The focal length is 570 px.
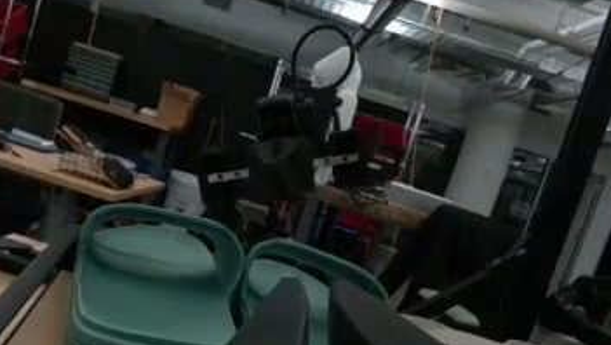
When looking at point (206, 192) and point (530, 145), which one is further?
point (530, 145)

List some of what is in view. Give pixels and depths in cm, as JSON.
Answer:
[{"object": "teal slides", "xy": [150, 286], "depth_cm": 33.0}]

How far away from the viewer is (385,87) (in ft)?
16.79

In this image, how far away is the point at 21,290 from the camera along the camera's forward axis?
0.870ft

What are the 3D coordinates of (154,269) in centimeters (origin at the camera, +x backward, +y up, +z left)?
(-36.3, -6.4, 10.0)

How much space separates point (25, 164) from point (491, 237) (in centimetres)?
185.2

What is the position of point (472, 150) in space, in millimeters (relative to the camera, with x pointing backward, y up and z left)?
(-5109, 183, -1462)

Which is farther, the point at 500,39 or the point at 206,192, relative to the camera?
the point at 500,39

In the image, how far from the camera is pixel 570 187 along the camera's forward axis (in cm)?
76.8

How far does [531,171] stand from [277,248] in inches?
200.05

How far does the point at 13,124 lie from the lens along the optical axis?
2622 millimetres

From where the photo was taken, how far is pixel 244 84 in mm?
4827

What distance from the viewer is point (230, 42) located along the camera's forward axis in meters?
4.87

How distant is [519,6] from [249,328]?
5.08 meters

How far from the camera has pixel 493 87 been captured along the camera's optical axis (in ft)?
16.98

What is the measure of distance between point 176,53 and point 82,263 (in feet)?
15.27

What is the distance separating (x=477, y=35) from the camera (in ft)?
16.53

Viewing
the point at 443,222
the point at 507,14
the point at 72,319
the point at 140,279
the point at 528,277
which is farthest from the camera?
the point at 507,14
